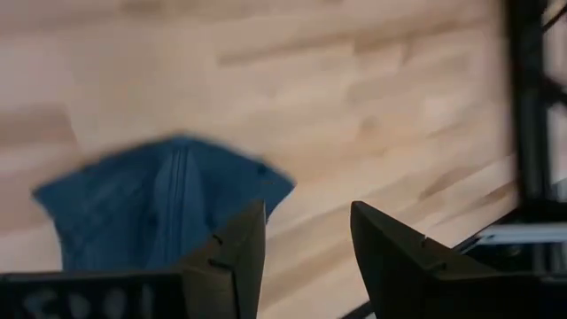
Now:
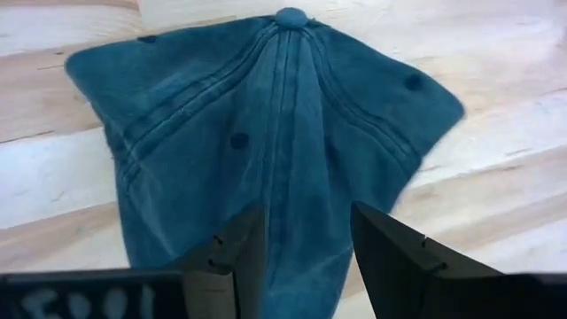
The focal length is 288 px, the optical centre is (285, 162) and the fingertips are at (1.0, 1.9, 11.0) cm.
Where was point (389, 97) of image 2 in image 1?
[245, 182]
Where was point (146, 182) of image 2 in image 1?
[89, 258]
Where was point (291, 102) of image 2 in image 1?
[181, 194]
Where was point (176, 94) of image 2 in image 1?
[106, 200]
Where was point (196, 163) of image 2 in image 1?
[121, 243]
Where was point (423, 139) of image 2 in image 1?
[268, 205]
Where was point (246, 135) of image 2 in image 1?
[156, 217]
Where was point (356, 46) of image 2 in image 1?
[223, 154]
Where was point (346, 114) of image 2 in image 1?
[222, 197]
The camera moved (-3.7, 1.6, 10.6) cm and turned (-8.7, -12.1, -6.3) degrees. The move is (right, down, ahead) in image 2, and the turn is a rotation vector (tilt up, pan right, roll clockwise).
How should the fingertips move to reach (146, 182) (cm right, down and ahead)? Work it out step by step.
In image 1: (89, 258)
Lens distortion: small, but there's too little parallax to triangulate reliably
Depth ~ 15.4 cm
Right of the camera = (x - centre x) * depth / focal length = (146 - 285) * 15.4 / 288 = -7.4 cm
Down from the camera = (y - centre y) * depth / focal length = (182 - 162) * 15.4 / 288 = 1.1 cm
Offset = (right, down, depth) - fingertips = (-7.4, 1.1, 15.4) - (1.0, 1.9, 11.0) = (-8.4, -0.8, 4.4) cm
Between the fingers? no
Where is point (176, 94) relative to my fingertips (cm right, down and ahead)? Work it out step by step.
In image 1: (106, 200)
Lens distortion: small
With the camera's turn undone = (106, 200) rotated by (8.7, 12.1, 6.3) degrees = (182, 140)
Disparity in y = 140 - 94 = 46 px
Pixels from centre = 140 - 162 = -22 px
Depth = (focal length * move down - pixels from centre * move ahead) / disparity = (288 * 1.6 - (-22) * 10.6) / 46 = (460.8 - (-233.2)) / 46 = 694 / 46 = 15.1 cm
Right of the camera = (x - centre x) * depth / focal length = (176 - 285) * 15.1 / 288 = -5.7 cm
Down from the camera = (y - centre y) * depth / focal length = (94 - 162) * 15.1 / 288 = -3.6 cm
Offset = (right, down, depth) - fingertips = (-5.7, -3.6, 15.1) - (1.0, 1.9, 11.0) = (-6.7, -5.5, 4.1) cm
Between the fingers? no
